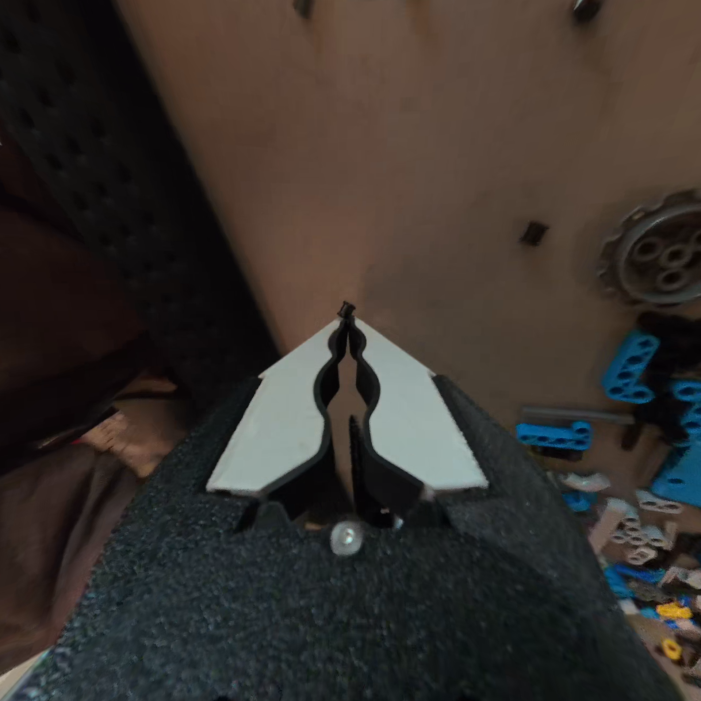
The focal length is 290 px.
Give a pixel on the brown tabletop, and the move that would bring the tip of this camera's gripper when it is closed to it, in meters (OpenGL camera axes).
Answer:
[398, 151], offset (0.021, 0.066, 0.032)

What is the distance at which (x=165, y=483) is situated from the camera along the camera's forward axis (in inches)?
2.54

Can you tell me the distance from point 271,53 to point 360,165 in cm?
5.5

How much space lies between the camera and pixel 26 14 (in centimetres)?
12.9

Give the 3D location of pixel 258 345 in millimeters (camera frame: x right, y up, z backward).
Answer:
(-61, 3, -194)

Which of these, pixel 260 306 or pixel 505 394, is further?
pixel 260 306

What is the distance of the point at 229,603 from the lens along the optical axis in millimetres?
44

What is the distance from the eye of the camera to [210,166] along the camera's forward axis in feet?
0.508

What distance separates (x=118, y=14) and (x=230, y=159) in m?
0.073

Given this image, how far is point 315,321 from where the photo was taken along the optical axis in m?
0.181

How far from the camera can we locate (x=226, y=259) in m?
0.175

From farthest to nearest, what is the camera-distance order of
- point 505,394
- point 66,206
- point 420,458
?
point 66,206 > point 505,394 > point 420,458

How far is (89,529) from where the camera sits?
20.0 centimetres

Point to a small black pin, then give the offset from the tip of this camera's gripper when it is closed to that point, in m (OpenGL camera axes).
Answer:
(345, 309), offset (-0.001, 0.005, 0.007)

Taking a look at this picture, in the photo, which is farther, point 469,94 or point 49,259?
point 49,259

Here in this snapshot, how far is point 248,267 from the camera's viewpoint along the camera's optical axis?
0.179m

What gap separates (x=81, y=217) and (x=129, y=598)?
0.223 m

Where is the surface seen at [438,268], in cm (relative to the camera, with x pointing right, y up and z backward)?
(4.1, 3.9, -13.8)

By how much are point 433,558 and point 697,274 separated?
0.420ft
